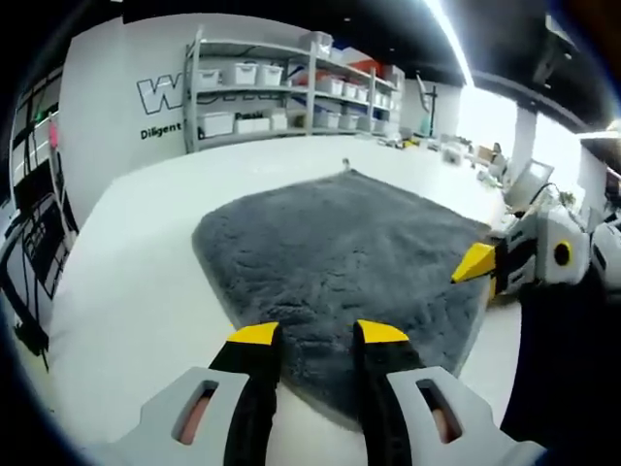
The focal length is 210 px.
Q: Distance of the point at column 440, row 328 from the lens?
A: 5.1 inches or so.
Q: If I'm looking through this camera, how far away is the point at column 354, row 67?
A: Roughly 129.5 inches from the viewpoint.
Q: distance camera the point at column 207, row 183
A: 16.6 inches, roughly.
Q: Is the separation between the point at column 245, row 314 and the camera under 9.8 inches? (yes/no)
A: yes
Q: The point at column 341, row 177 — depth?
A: 16.7 inches or so.
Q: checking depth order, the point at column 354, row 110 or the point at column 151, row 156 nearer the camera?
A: the point at column 151, row 156
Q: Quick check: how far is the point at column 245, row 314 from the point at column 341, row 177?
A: That's roughly 13.8 inches.
